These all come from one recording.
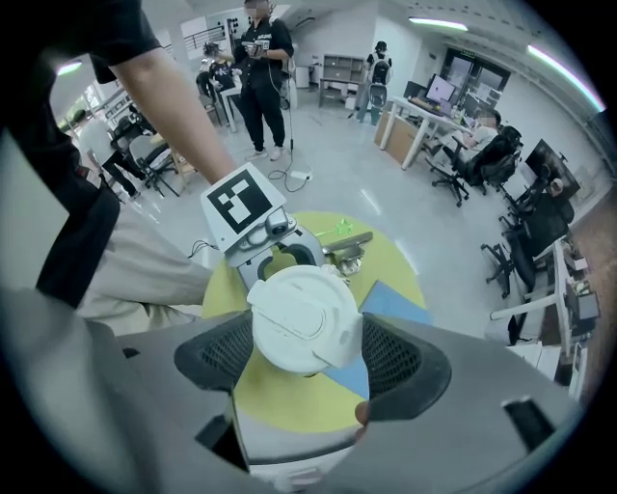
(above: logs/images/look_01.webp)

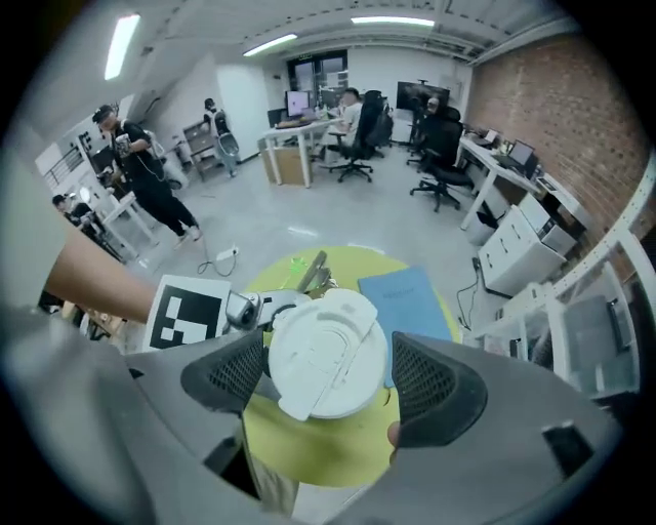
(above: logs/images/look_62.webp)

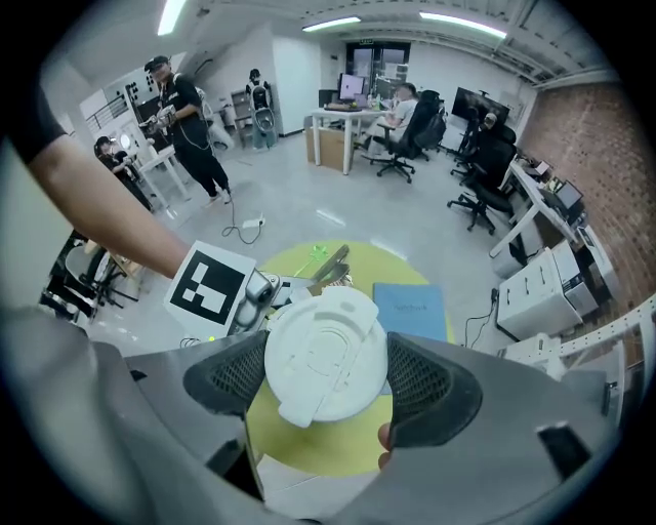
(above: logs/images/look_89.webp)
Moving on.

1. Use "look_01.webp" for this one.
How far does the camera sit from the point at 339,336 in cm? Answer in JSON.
{"result_cm": 9.6}
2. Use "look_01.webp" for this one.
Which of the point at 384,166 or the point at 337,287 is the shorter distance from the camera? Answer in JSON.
{"result": "point at 337,287"}
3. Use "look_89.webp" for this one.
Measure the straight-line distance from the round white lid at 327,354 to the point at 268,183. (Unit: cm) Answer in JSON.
{"result_cm": 215.5}
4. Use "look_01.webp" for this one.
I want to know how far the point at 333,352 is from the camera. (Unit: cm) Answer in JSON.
{"result_cm": 9.2}
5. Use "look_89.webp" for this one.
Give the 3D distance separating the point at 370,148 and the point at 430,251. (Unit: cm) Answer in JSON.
{"result_cm": 193.5}
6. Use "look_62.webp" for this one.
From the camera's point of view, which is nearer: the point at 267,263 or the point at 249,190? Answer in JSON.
{"result": "point at 267,263"}
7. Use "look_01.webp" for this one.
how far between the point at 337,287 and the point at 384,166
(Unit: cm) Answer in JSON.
{"result_cm": 198.5}
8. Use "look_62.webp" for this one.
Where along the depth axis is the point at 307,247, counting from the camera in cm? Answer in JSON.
{"result_cm": 131.7}
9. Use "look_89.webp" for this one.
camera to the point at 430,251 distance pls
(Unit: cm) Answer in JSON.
{"result_cm": 120.2}
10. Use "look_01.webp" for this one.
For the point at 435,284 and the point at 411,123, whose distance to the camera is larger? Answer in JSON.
{"result": "point at 411,123"}
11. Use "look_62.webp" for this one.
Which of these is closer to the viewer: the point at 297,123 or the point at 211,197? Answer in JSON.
{"result": "point at 297,123"}
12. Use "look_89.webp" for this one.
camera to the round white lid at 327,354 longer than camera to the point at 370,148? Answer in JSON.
{"result": false}
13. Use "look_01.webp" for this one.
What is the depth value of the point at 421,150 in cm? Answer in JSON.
{"result_cm": 187.4}
